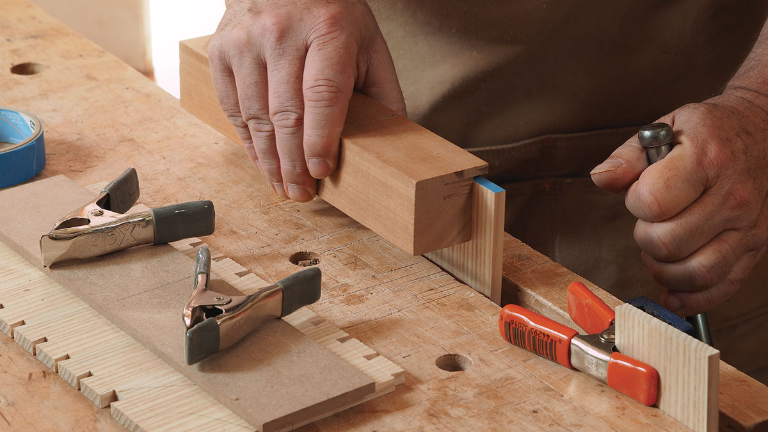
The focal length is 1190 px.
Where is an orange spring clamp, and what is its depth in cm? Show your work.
Position in the image: (580, 345)
Edge pixels: (506, 305), (656, 382)
Apparent size = sqrt((656 - 506)^2 + (382 - 305)^2) = 169 px
Actual size: about 10.4 cm
Depth = focal length * actual size / apparent size = 1190 * 10.4 / 169 = 73.2 cm
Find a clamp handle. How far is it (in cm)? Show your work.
Position in the image: (536, 333)
Edge pixels: (498, 314), (569, 351)
Apparent size = sqrt((569 - 498)^2 + (351 - 314)^2) = 80 px
Actual size: about 5.0 cm
Depth = focal length * actual size / apparent size = 1190 * 5.0 / 80 = 74.4 cm
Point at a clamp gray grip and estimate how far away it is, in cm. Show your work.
Position in the image: (184, 221)
Edge pixels: (154, 228), (215, 214)
Apparent size = sqrt((215 - 154)^2 + (228 - 214)^2) = 63 px
Actual size: about 4.4 cm
Depth = focal length * actual size / apparent size = 1190 * 4.4 / 63 = 83.1 cm
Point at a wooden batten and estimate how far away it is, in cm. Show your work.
Position in the image: (372, 165)
Edge pixels: (181, 71), (469, 214)
Apparent size = sqrt((469 - 181)^2 + (214 - 71)^2) = 322 px
Actual size: about 22.5 cm
Depth = focal length * actual size / apparent size = 1190 * 22.5 / 322 = 83.2 cm
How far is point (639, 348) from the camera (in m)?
0.708
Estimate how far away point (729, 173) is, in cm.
84.8
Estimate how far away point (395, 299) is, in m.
0.820
